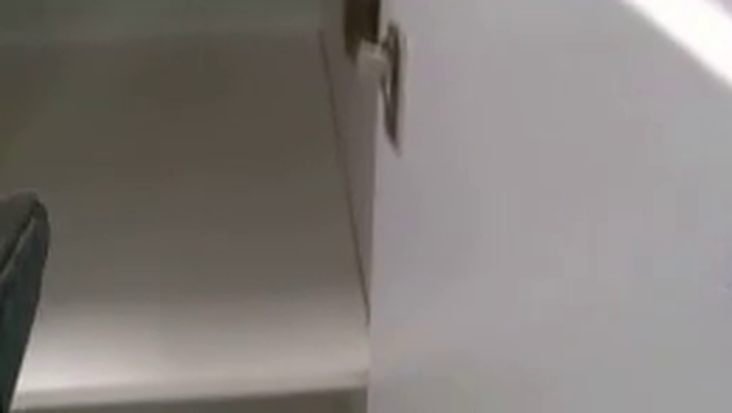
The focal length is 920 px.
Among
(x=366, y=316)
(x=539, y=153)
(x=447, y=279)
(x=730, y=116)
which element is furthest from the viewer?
(x=366, y=316)

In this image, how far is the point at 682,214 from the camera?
225mm

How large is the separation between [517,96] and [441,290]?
0.434 ft

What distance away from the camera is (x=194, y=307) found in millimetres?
623

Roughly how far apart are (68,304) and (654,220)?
18.96 inches

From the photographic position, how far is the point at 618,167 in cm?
25.1

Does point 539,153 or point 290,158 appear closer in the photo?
point 539,153

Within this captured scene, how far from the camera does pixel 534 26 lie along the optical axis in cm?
28.8

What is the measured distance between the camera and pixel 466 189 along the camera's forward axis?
0.362 m

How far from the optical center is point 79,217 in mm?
696

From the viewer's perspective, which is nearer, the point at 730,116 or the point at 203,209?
the point at 730,116

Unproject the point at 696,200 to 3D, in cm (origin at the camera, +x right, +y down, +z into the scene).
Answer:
(7.7, -0.1, 21.9)

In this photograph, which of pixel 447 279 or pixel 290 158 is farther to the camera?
pixel 290 158

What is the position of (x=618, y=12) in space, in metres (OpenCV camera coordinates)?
(0.064, -0.050, 0.242)

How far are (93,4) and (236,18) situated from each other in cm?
13.6

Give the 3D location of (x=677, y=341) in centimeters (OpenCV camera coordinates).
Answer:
(7.8, 3.4, 23.4)

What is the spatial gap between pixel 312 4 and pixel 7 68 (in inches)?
11.60

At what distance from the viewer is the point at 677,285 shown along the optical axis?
231mm

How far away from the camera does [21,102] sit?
80.9 centimetres

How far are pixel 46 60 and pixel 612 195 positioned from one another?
28.41 inches

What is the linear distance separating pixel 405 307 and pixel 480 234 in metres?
0.132

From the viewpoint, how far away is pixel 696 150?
0.217 m

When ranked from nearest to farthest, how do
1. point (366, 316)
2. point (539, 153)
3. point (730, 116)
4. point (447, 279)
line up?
point (730, 116)
point (539, 153)
point (447, 279)
point (366, 316)
